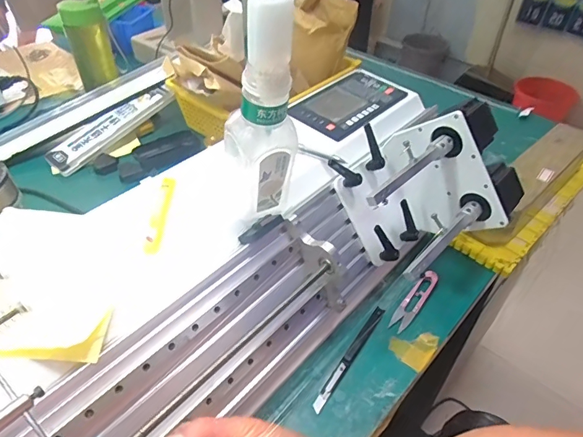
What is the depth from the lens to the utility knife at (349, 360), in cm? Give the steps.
Edge pixels: (380, 309), (314, 411)
Physical size across the view ≈ 13.6 cm
Size in pixels = √((380 - 314)² + (411 - 309)²) = 121 px
Focal length ≈ 430 px
Depth = focal length · physical size / size in pixels = 430 · 13.6 / 121 = 48.3 cm
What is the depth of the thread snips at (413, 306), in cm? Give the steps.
Edge pixels: (437, 274), (396, 333)
Physical size across the view ≈ 8.9 cm
Size in pixels = √((437 - 396)² + (333 - 274)²) = 72 px
Depth = focal length · physical size / size in pixels = 430 · 8.9 / 72 = 53.2 cm
